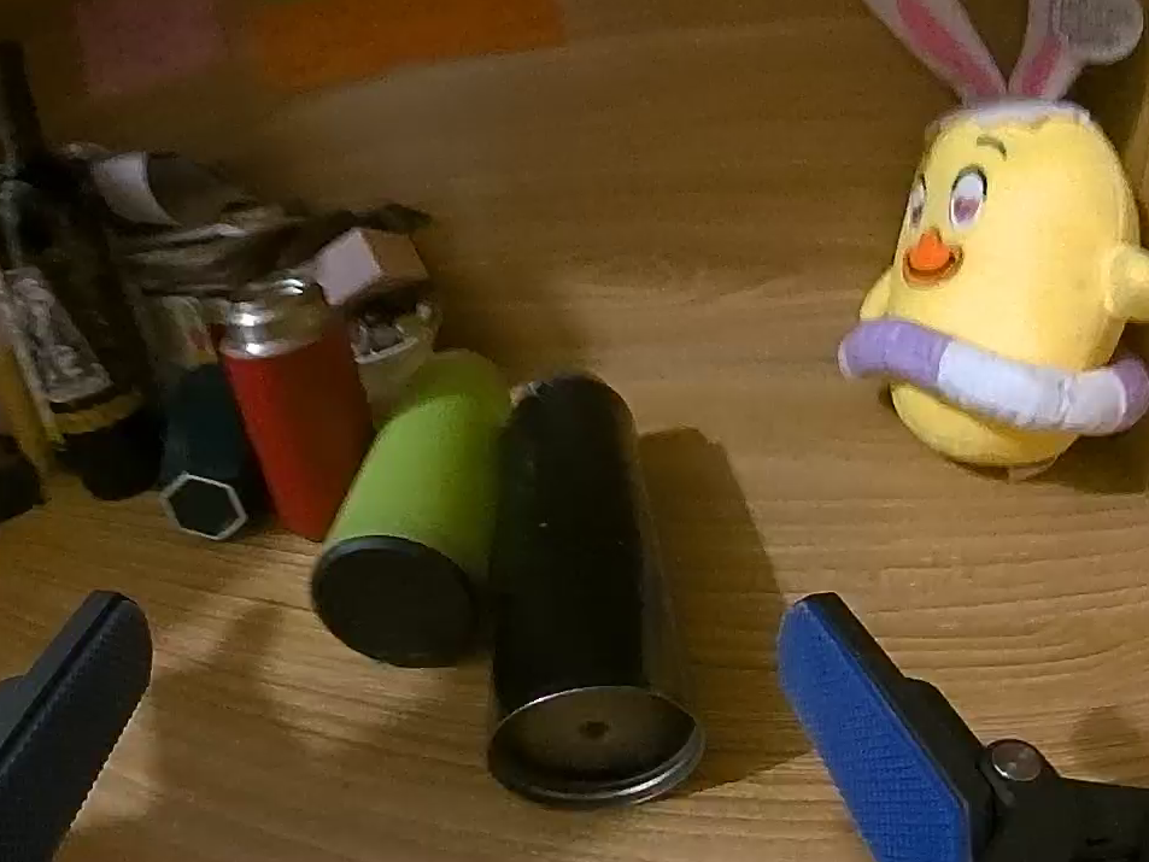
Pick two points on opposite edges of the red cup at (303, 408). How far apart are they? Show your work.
Actual size ≈ 6.0 cm
Opposite edges: (245, 428), (362, 388)
Size in pixels = √((362 - 245)² + (428 - 388)²) = 124 px
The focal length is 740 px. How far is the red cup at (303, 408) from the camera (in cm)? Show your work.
Depth = focal length · actual size / size in pixels = 740 · 6.0 / 124 = 35.8 cm
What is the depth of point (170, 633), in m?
0.323
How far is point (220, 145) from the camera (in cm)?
52.4
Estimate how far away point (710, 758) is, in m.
0.217
